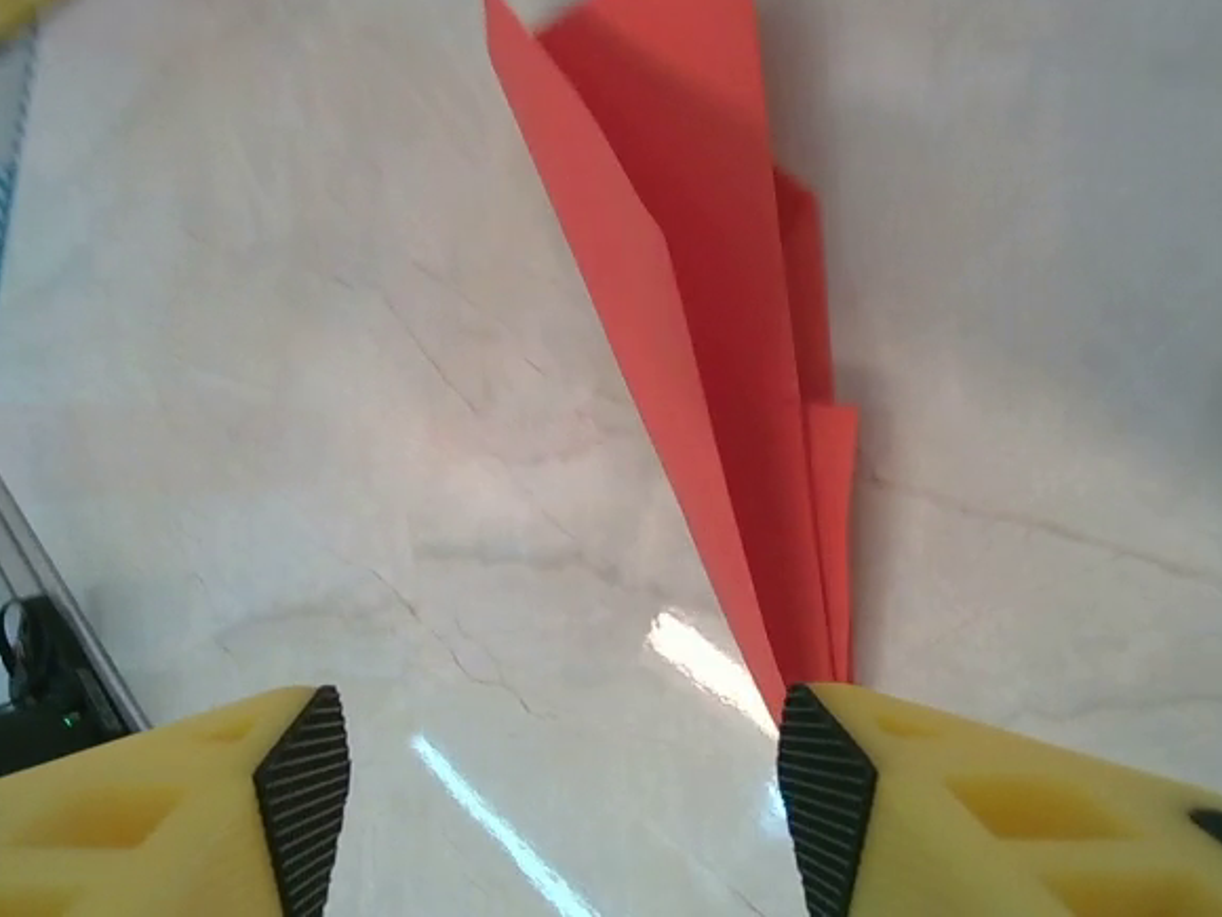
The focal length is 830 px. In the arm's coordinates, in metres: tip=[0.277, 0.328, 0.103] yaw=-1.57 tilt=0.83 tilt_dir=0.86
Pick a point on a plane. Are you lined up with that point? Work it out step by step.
Plane: at (717, 304)
Going straight down, the gripper lands at: (869, 598)
Error right in the picture ≈ -0.030 m
Error up in the picture ≈ 0.063 m
Picture right, in the arm's axes = (cos(yaw), sin(yaw)) = (cos(-1.57), sin(-1.57)) = (0.001, -1.000)
Picture up, in the arm's axes = (-sin(yaw), cos(yaw)) = (1.000, 0.001)
Move = error right × picture right + error up × picture up = -0.030 × (0.001, -1.000) + 0.063 × (1.000, 0.001) = (0.063, 0.030) m
Goal = tip + move = (0.277, 0.328) + (0.063, 0.030) = (0.340, 0.358) m
Length of the move = √(0.063² + 0.030²) = 0.070 m
Lined up (within 0.02 m)? 0.070 ≥ 0.02, so no
